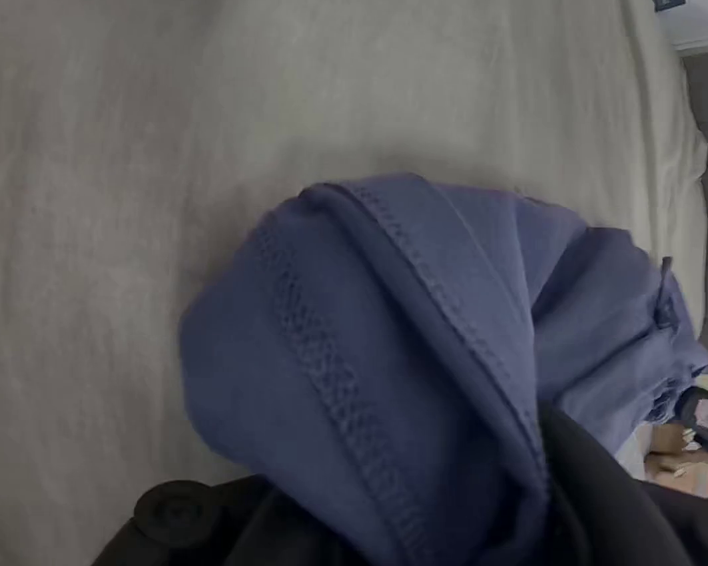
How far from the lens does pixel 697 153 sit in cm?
70.0

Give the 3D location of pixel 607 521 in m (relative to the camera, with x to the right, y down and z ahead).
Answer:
(0.037, 0.043, 0.046)

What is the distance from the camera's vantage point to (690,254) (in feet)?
2.057

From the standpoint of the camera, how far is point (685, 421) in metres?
0.207

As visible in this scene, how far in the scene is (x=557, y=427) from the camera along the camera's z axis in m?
0.074

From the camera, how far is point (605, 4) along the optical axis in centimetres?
21.5

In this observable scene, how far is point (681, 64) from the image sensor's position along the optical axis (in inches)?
31.25

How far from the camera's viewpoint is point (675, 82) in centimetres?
57.6

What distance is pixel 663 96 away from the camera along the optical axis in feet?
1.391

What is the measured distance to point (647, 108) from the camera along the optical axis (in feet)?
0.913
